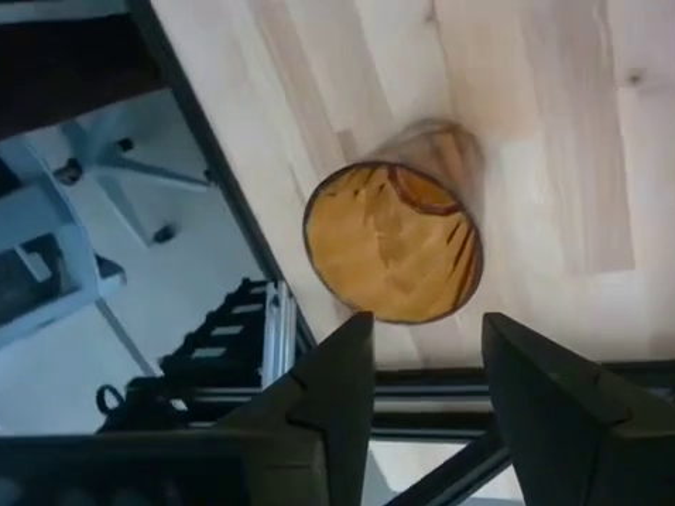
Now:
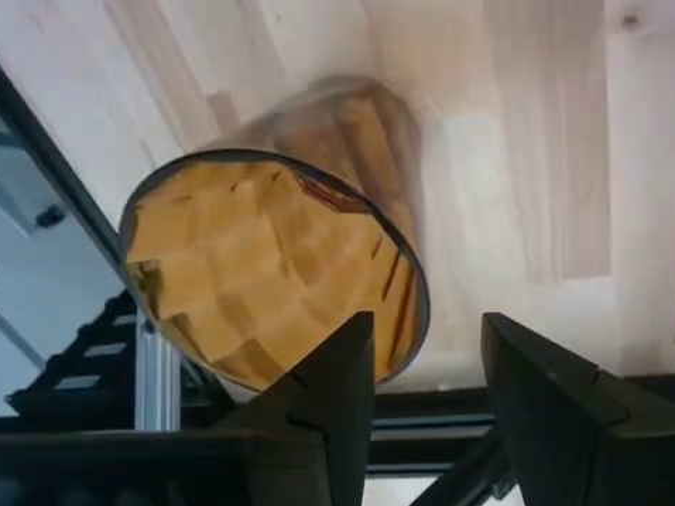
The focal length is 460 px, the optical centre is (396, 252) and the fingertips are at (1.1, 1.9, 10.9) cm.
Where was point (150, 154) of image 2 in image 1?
[294, 175]
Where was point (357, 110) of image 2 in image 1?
[443, 140]
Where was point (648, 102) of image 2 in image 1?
[652, 136]
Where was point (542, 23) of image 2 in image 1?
[571, 82]
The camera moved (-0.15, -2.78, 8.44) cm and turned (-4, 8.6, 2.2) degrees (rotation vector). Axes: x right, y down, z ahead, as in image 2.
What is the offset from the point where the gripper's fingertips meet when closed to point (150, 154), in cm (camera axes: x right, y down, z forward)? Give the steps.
Match in image 1: (294, 175)
Lens distortion: small
Without the rotation = (294, 175) rotated by (4, -8.6, -2.2) degrees = (213, 143)
Parallax in x = 213 - 150 = 63 px
Pixels from centre = 213 - 396 = -183 px
Depth = (focal length * move right - pixels from centre * move ahead) / parallax = (460 * (-0.15) - (-183) * 8.44) / 63 = (-69 - (-1544.52)) / 63 = 1475.52 / 63 = 23.4 cm
Right of the camera = (x - centre x) * depth / focal length = (150 - 396) * 23.4 / 460 = -12.5 cm
Down from the camera = (y - centre y) * depth / focal length = (154 - 252) * 23.4 / 460 = -5.0 cm
Offset = (right, down, depth) - fingertips = (-12.5, -5.0, 23.4) - (1.1, 1.9, 10.9) = (-13.6, -6.9, 12.5) cm
Would closing now pinch that exact spot? no
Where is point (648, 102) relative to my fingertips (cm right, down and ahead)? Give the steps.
Match in image 1: (652, 136)
Lens distortion: small
Without the rotation = (652, 136) rotated by (4, -8.6, -2.2) degrees = (567, 102)
Parallax in x = 567 - 648 = -81 px
Pixels from centre = 567 - 396 = 171 px
Depth = (focal length * move right - pixels from centre * move ahead) / parallax = (460 * (-0.15) - 171 * 8.44) / (-81) = (-69 - 1443.24) / (-81) = -1512.24 / (-81) = 18.7 cm
Right of the camera = (x - centre x) * depth / focal length = (648 - 396) * 18.7 / 460 = 10.2 cm
Down from the camera = (y - centre y) * depth / focal length = (102 - 252) * 18.7 / 460 = -6.1 cm
Offset = (right, down, depth) - fingertips = (10.2, -6.1, 18.7) - (1.1, 1.9, 10.9) = (9.1, -8.0, 7.8) cm
Would closing now pinch that exact spot? no
